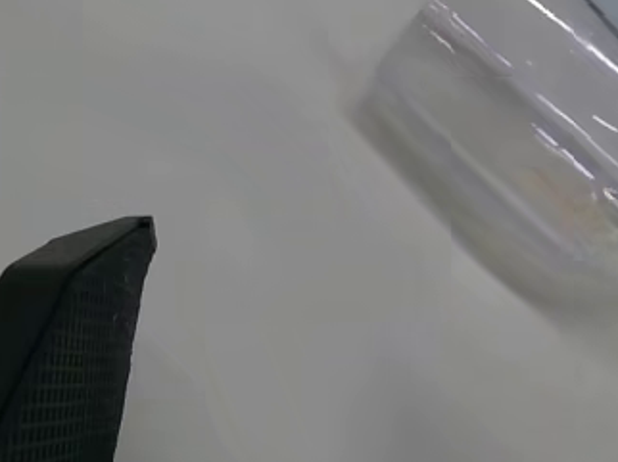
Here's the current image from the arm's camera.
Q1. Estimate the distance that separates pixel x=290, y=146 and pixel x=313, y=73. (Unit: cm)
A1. 2.7 cm

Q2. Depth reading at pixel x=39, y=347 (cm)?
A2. 6.7 cm

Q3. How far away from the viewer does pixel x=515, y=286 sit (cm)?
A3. 19.0 cm

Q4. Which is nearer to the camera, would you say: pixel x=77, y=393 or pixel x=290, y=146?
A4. pixel x=77, y=393

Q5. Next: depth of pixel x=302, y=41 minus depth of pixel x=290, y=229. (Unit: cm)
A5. 3.5 cm

